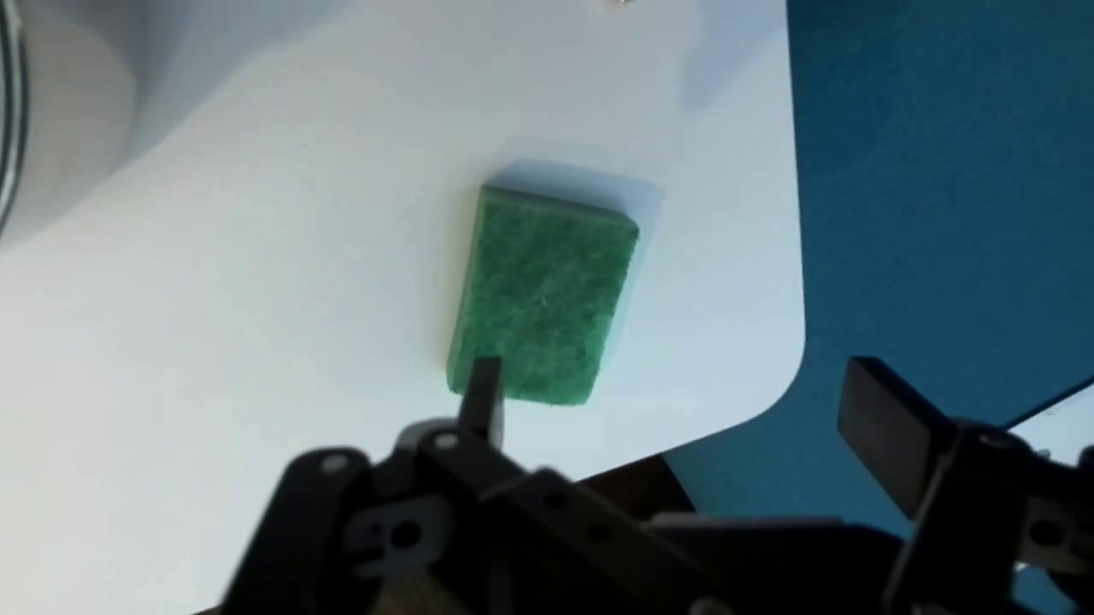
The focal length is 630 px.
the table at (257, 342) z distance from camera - 251 millimetres.
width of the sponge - 62 millimetres.
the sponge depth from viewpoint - 247 millimetres.
